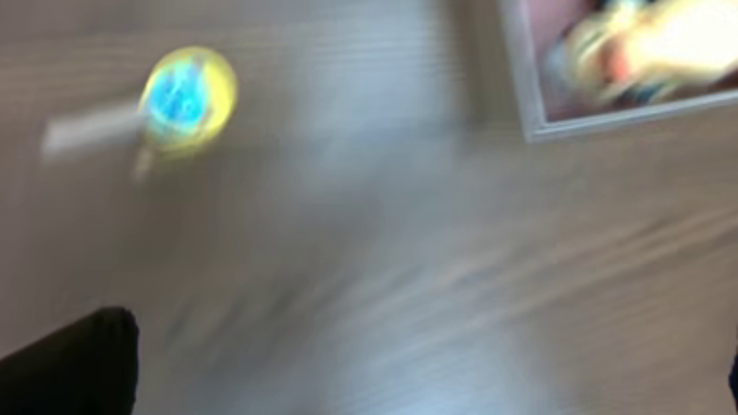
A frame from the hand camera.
Imagine wiping the image blank with a sideways stroke beginning at the right border. Does the yellow round toy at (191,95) vanish ahead of the centre point?
no

Were the wrist camera rolled upside down about its lens axis, would the yellow round toy show up to the right or left of the plush duck?
right

Pushing the plush duck leftward: does that bring it nearer the image centre?
yes

